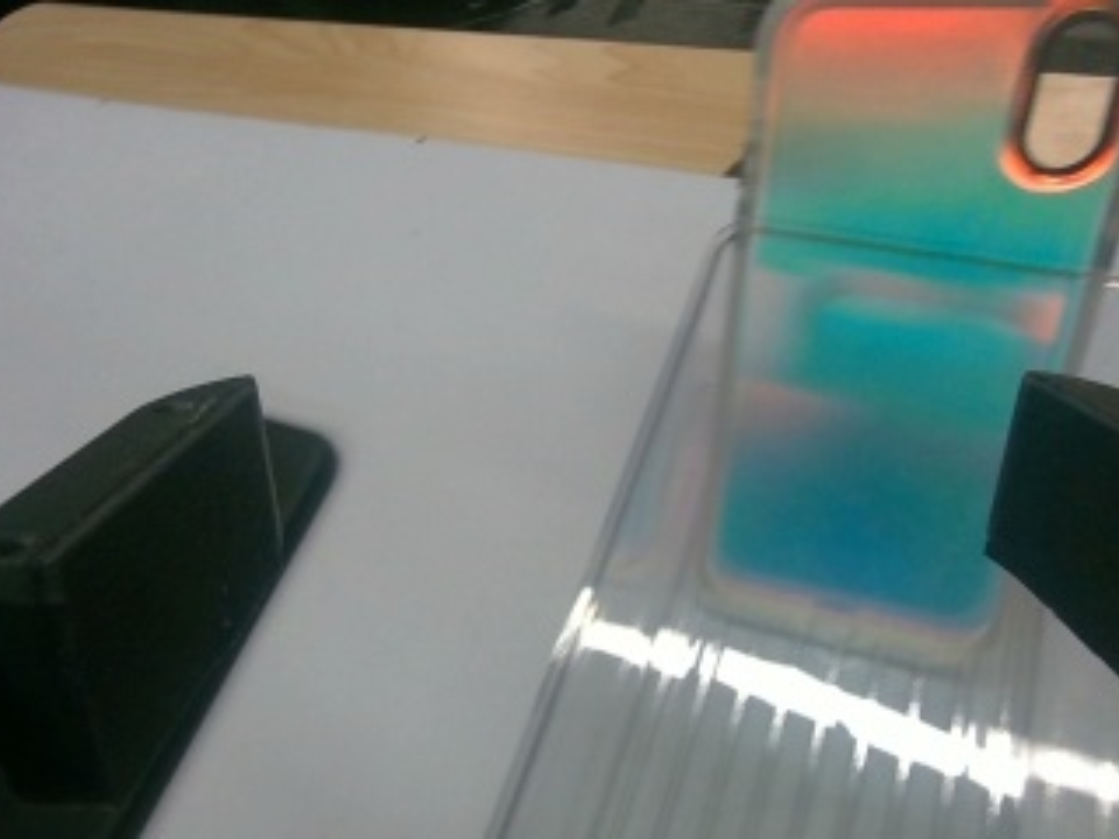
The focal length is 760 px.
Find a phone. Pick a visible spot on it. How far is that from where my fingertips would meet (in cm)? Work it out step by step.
Where the fingertips would meet: pixel (639, 463), depth ≈ 11.2 cm
Phone: pixel (931, 221), depth ≈ 15.9 cm
Ahead = object depth - fingertip depth = 15.9 - 11.2 = 4.7 cm
Right of the fingertips ≈ 6.5 cm
Down from the fingertips ≈ -4.8 cm
Distance = sqrt(ahead^2 + right^2 + down^2) = sqrt(4.7^2 + 6.5^2 + (-4.8)^2) = 9.3 cm
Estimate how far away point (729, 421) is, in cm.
18.7
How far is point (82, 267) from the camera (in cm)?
33.8
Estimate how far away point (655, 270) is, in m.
0.272
